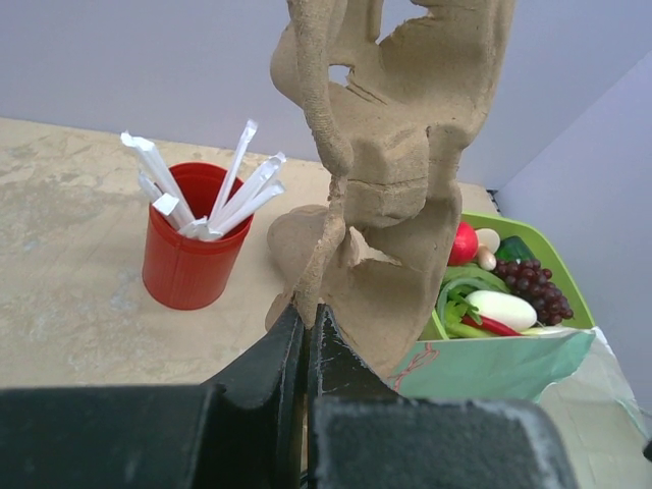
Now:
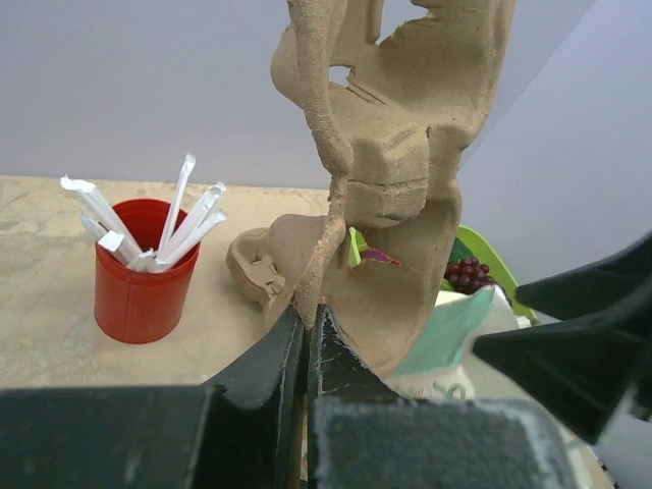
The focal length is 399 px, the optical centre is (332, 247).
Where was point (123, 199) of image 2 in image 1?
[180, 161]
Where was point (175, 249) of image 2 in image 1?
[227, 218]
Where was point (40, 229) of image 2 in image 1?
[98, 184]
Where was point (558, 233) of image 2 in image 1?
[636, 245]
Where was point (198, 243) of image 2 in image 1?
[251, 215]
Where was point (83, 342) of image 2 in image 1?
[129, 302]
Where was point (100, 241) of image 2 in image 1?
[154, 203]
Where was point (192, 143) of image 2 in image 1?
[252, 109]
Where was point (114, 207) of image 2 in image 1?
[171, 169]
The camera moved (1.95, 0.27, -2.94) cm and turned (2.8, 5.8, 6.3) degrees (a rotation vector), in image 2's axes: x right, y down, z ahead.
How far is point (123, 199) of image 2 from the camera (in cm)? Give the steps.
Same point in image 1: (180, 161)
Lens distortion: small
Without the rotation = (180, 161) rotated by (-2.8, -5.8, -6.3) degrees = (125, 198)
Disparity in x = 125 - 123 = 2 px, too small to triangulate
Depth: about 62.7 cm
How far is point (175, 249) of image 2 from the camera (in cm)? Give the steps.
Same point in image 1: (227, 218)
Lens distortion: small
Without the rotation = (227, 218) rotated by (-2.8, -5.8, -6.3) degrees = (181, 251)
Disparity in x = 181 - 175 = 6 px, too small to triangulate
Depth: about 44.2 cm
